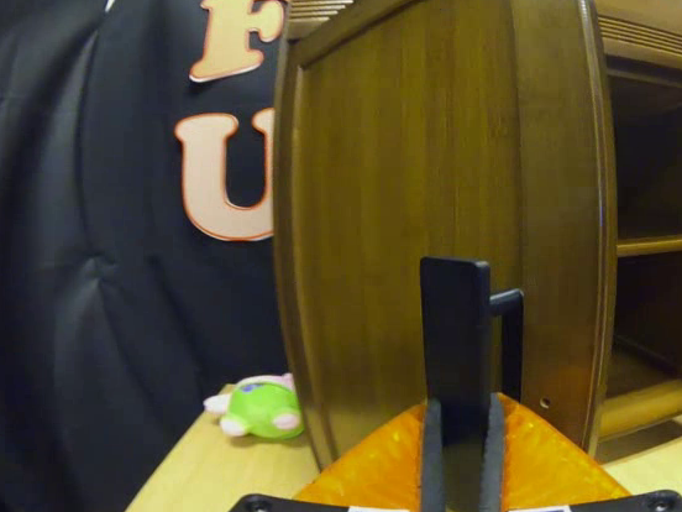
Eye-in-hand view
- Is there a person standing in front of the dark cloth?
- No, nobody is there.
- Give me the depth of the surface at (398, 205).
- about 8.6in
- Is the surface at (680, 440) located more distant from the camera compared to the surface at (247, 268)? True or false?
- false
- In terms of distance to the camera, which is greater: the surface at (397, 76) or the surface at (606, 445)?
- the surface at (606, 445)
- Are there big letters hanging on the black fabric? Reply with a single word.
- Yes
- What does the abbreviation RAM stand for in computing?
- Random access memory
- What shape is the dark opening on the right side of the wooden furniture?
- It is roughly rectangular, divided by a horizontal shelf.
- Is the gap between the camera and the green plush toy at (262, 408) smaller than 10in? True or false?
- false
